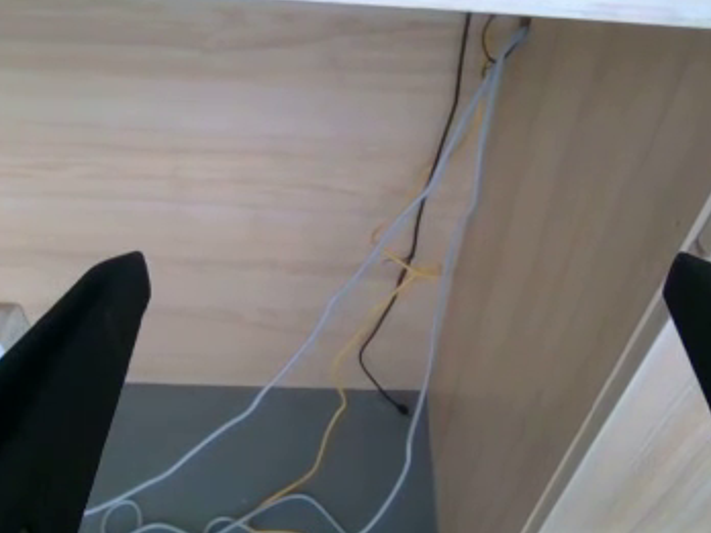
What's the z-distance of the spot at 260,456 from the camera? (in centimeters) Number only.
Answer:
129.9
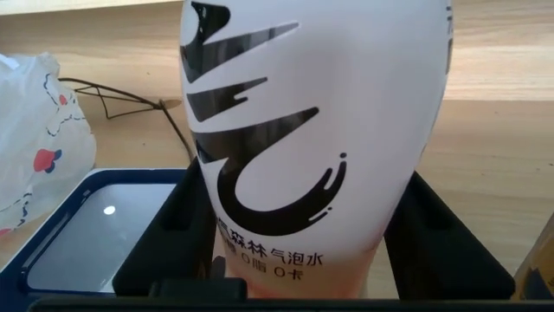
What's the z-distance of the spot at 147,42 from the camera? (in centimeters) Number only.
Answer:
52.1
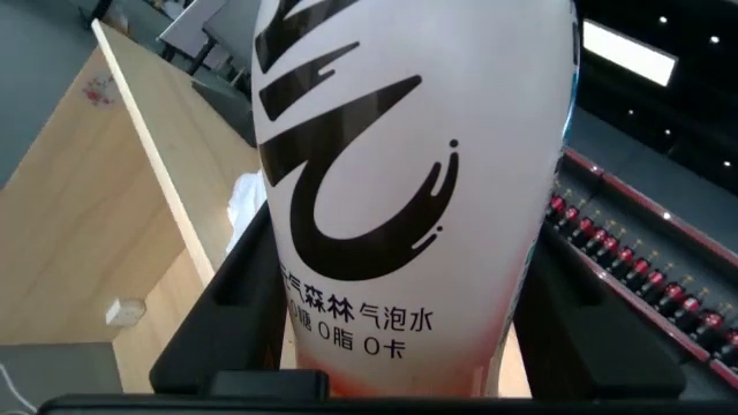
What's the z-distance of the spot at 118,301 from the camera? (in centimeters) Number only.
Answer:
130.3
